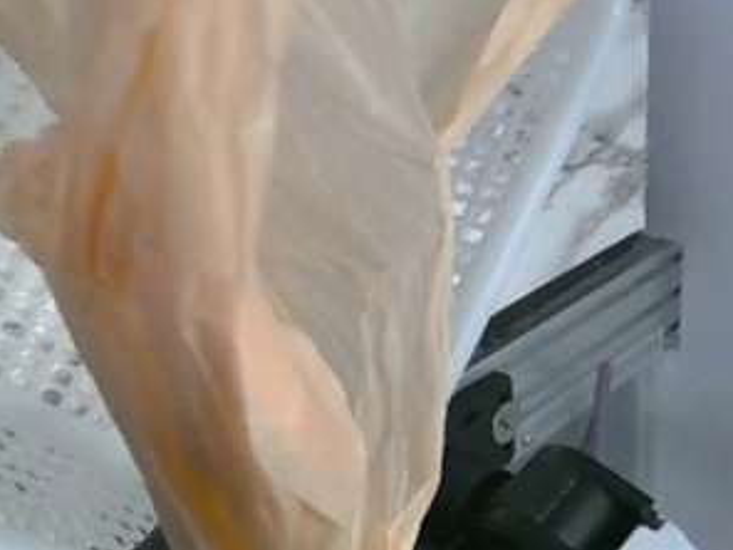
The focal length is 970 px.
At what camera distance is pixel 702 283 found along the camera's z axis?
0.769 m

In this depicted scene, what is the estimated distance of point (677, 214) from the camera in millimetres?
761

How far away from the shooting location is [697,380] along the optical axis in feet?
2.626

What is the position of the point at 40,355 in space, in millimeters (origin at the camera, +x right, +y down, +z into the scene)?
(-138, 34, 398)

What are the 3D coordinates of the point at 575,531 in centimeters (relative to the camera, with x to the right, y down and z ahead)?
(10.4, 12.9, 48.8)

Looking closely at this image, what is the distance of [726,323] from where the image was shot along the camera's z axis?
0.767 metres

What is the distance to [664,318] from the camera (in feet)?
2.590

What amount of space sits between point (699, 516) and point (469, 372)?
34.6 cm

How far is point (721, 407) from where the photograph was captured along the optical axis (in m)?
0.794

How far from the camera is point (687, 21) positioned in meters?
0.701

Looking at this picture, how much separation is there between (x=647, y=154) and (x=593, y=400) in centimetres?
18.8

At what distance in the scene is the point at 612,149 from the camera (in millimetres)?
690

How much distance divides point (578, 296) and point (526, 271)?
0.227 ft

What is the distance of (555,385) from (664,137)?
0.202 meters

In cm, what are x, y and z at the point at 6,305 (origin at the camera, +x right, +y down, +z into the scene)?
(-14.6, 1.3, 38.3)

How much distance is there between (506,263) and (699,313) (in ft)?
1.276

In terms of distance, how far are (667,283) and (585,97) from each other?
0.351 meters

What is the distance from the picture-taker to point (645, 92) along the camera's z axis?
0.702 metres
